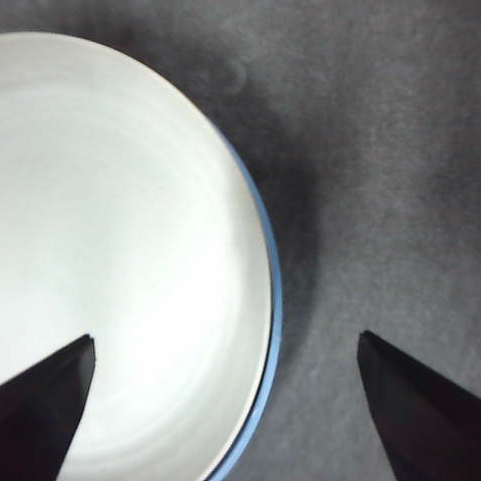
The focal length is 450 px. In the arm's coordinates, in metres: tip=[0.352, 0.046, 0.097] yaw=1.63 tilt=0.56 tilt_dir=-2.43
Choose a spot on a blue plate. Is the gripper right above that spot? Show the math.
Blue plate: pixel (272, 248)
Where the gripper would land: (273, 327)
Gap right in the picture ≈ 0.000 m
Gap up in the picture ≈ 0.029 m
Picture right, in the arm's axes = (cos(yaw), sin(yaw)) = (cos(1.63), sin(1.63)) = (-0.059, 0.998)
Picture up, in the arm's axes = (-sin(yaw), cos(yaw)) = (-0.998, -0.059)
Move = gap right * picture right + gap up * picture up = 0.000 * (-0.059, 0.998) + 0.029 * (-0.998, -0.059) = (-0.029, -0.002) m
New position = tip + move = (0.352, 0.046) + (-0.029, -0.002) = (0.323, 0.044) m
Distance to move = sqrt((-0.029)^2 + (-0.002)^2) = 0.029 m
Lined up (within 0.02 m)? 0.029 >= 0.02, so no
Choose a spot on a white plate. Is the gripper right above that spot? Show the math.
White plate: pixel (68, 250)
Where the gripper would land: (273, 327)
Gap right in the picture ≈ -0.104 m
Gap up in the picture ≈ 0.029 m
Picture right, in the arm's axes = (cos(yaw), sin(yaw)) = (cos(1.63), sin(1.63)) = (-0.059, 0.998)
Picture up, in the arm's axes = (-sin(yaw), cos(yaw)) = (-0.998, -0.059)
Move = gap right * picture right + gap up * picture up = -0.104 * (-0.059, 0.998) + 0.029 * (-0.998, -0.059) = (-0.023, -0.106) m
New position = tip + move = (0.352, 0.046) + (-0.023, -0.106) = (0.329, -0.060) m
Distance to move = sqrt((-0.023)^2 + (-0.106)^2) = 0.108 m
Lined up (within 0.02 m)? 0.108 >= 0.02, so no
